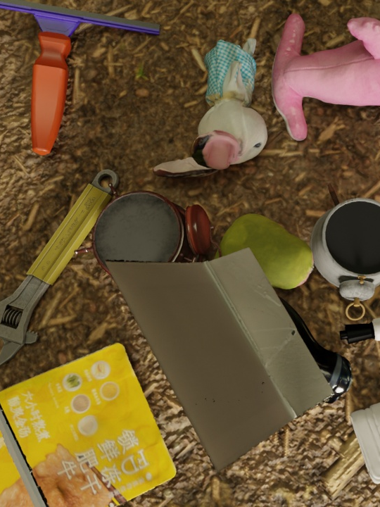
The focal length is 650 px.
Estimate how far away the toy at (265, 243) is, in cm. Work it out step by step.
Edge pixels: (228, 228), (309, 275)
Actual size ≈ 10.6 cm
Apparent size = √((309 - 228)² + (275 - 228)²) = 94 px
Distance from the camera = focal length · actual size / apparent size = 650 · 10.6 / 94 = 73.3 cm
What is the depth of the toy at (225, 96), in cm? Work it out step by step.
Edge pixels: (254, 38), (190, 176)
Actual size ≈ 17.9 cm
Apparent size = √((254 - 190)² + (176 - 38)²) = 152 px
Distance from the camera = focal length · actual size / apparent size = 650 · 17.9 / 152 = 76.5 cm
